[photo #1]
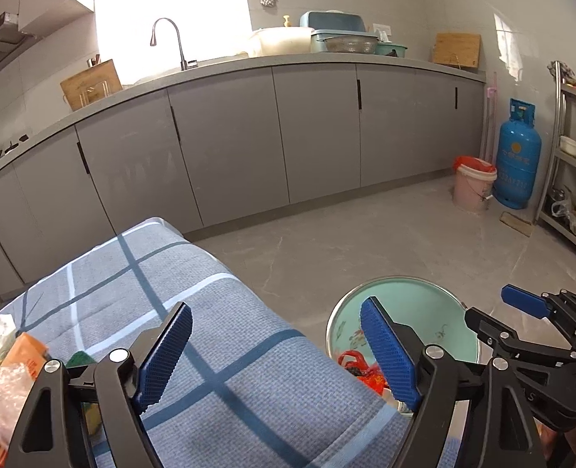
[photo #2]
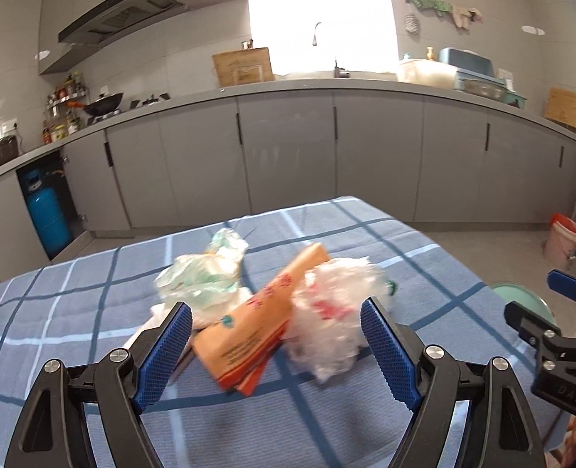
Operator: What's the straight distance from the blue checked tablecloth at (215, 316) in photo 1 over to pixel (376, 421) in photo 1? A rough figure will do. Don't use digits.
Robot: sixteen centimetres
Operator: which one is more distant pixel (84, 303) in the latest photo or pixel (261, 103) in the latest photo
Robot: pixel (261, 103) in the latest photo
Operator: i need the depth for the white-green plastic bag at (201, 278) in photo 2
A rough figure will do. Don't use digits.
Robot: twenty-two centimetres
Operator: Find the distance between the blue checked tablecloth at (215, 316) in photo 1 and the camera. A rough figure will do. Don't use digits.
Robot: twenty-two centimetres
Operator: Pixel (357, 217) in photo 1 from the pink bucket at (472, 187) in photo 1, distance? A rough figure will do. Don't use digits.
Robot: sixty-eight centimetres
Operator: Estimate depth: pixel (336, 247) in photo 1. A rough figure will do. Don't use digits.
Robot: one hundred eight centimetres
